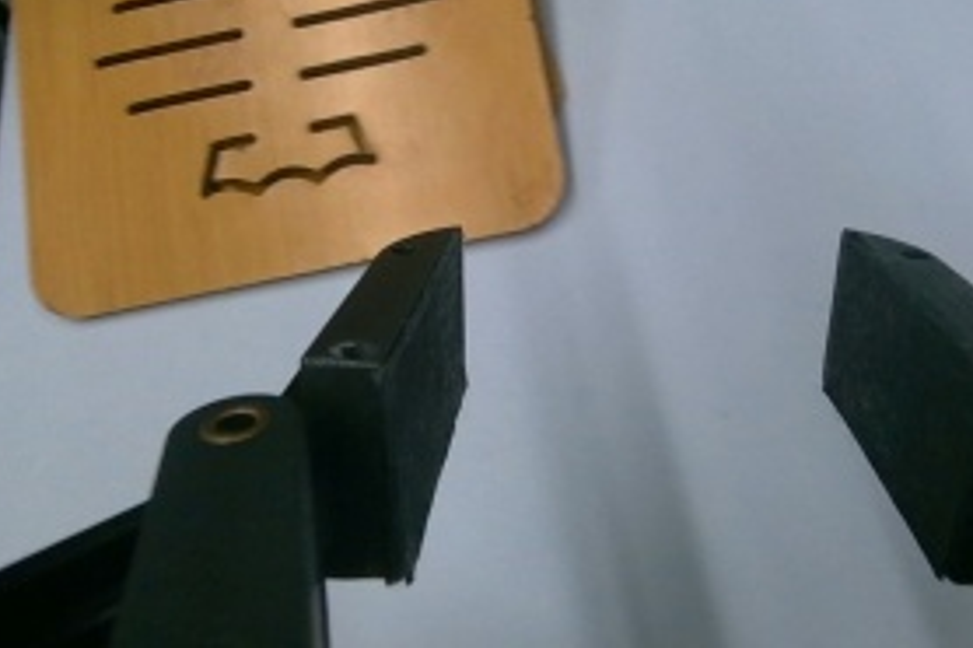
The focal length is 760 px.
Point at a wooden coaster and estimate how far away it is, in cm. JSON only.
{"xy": [288, 96], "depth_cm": 20.1}
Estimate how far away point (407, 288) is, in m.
0.087
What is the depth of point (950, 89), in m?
0.206
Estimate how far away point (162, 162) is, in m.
0.200
